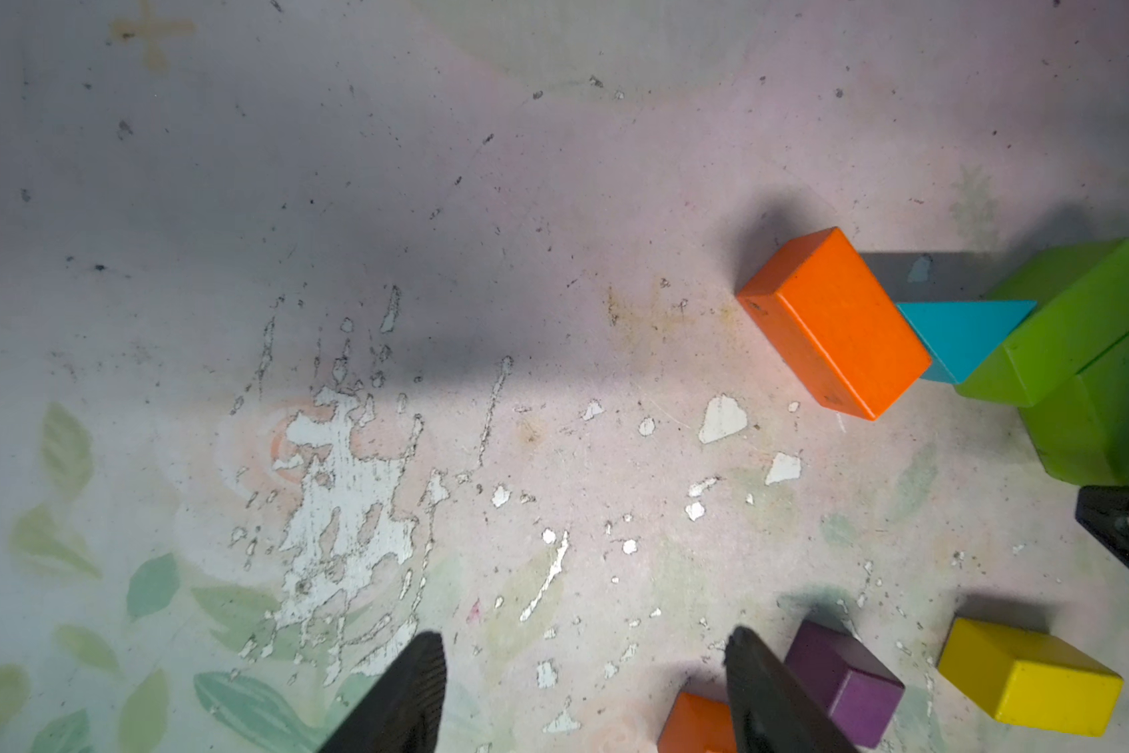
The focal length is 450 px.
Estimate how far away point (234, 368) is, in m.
0.156
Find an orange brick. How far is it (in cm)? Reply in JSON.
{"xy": [832, 321], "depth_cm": 14.9}
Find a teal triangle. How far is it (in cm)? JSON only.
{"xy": [965, 340], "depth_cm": 15.8}
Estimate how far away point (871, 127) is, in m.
0.171
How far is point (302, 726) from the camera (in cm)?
17.7
